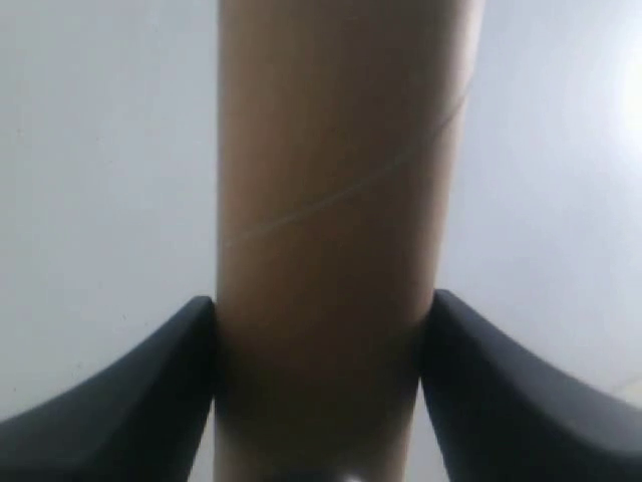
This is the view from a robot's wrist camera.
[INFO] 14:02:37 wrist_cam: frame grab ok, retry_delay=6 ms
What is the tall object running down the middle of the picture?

A brown cardboard tube

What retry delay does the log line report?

6 ms

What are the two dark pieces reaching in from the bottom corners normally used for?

Gripping objects

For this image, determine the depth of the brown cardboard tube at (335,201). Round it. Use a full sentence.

Measured from the camera, the brown cardboard tube at (335,201) is 9 cm away.

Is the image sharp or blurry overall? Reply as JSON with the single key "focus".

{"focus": "blurry"}

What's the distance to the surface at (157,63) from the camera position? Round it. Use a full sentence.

By my estimate, the surface at (157,63) is 40 cm from the camera.

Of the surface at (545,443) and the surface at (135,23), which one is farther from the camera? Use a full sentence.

Depth comparison of the surface at (135,23) and the surface at (545,443): the farther is the surface at (135,23).

